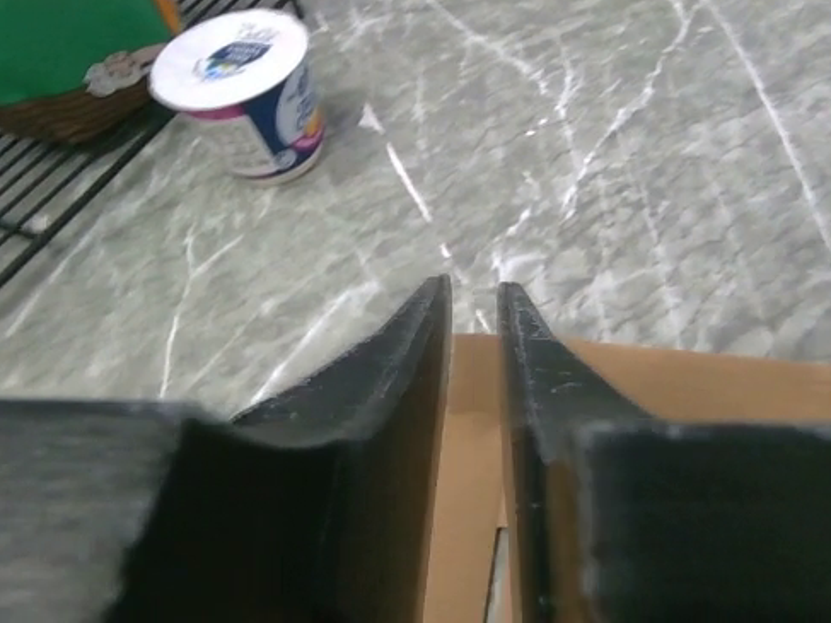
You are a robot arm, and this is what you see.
- In this picture, how far from the camera is the yogurt cup? Tell me briefly.
- 0.298 m from the camera.
- How wide is the yogurt cup from the gripper's point of view? Tell me briefly.
- roughly 0.062 m
